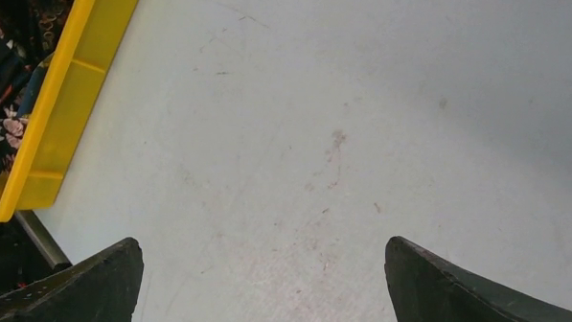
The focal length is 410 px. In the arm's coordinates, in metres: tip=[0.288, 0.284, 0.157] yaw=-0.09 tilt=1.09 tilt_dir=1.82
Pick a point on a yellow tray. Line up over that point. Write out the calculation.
Yellow tray: pixel (24, 190)
Where the gripper would land: (382, 241)
Gap right in the image ≈ -0.352 m
Gap up in the image ≈ 0.054 m
Image right, in the arm's axes = (cos(yaw), sin(yaw)) = (cos(-0.09), sin(-0.09)) = (0.996, -0.090)
Image up, in the arm's axes = (-sin(yaw), cos(yaw)) = (0.090, 0.996)
Move = gap right * image right + gap up * image up = -0.352 * (0.996, -0.090) + 0.054 * (0.090, 0.996) = (-0.346, 0.085) m
New position = tip + move = (0.288, 0.284) + (-0.346, 0.085) = (-0.058, 0.369) m
Distance to move = sqrt((-0.346)^2 + 0.085^2) = 0.356 m
Already lined up (within 0.02 m)? 0.356 >= 0.02, so no
